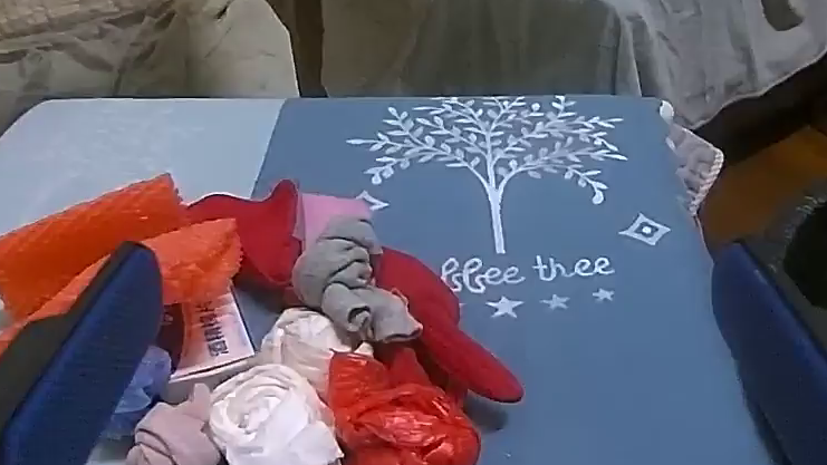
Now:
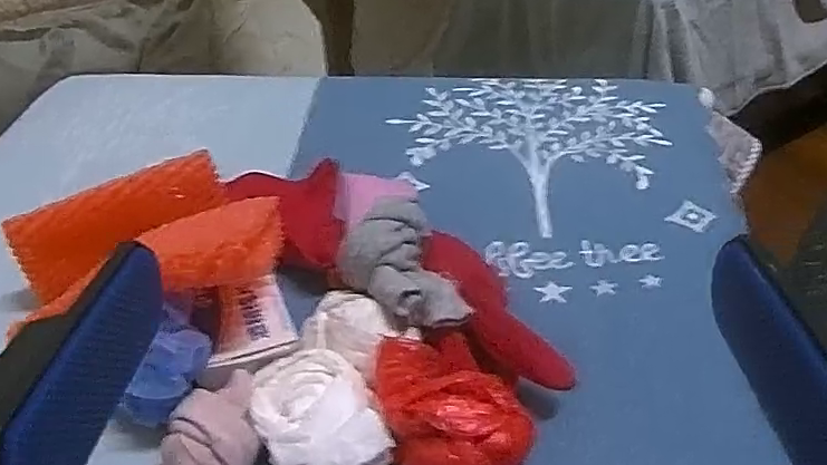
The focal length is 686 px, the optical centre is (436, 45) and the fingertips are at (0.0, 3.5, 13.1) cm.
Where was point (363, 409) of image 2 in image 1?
[314, 421]
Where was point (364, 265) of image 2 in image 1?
[316, 284]
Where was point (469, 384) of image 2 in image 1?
[414, 396]
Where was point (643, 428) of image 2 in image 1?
[592, 439]
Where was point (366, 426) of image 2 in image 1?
[317, 438]
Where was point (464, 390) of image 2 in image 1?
[410, 403]
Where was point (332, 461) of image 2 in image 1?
out of view
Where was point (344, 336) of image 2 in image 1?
[298, 351]
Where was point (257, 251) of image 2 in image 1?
[213, 272]
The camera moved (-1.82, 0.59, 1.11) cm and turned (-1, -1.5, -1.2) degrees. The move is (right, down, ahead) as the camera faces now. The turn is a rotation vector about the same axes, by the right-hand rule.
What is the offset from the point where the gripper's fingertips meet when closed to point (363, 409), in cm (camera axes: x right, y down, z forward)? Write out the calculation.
Match in image 1: (314, 421)
Lens distortion: too large to triangulate
Depth ≈ 25.0 cm
Right of the camera ≈ -3.0 cm
Down from the camera ≈ 14.8 cm
From the fingertips = (right, down, depth) − fingertips = (-3.0, 14.8, 25.0) − (0.0, 3.5, 13.1) = (-3.0, 11.3, 11.9) cm
Between the fingers? no
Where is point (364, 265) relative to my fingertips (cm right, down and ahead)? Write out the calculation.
Match in image 1: (316, 284)
Lens distortion: too large to triangulate
Depth ≈ 30.8 cm
Right of the camera ≈ -3.4 cm
Down from the camera ≈ 10.3 cm
From the fingertips = (right, down, depth) − fingertips = (-3.4, 10.3, 30.8) − (0.0, 3.5, 13.1) = (-3.4, 6.8, 17.7) cm
Between the fingers? no
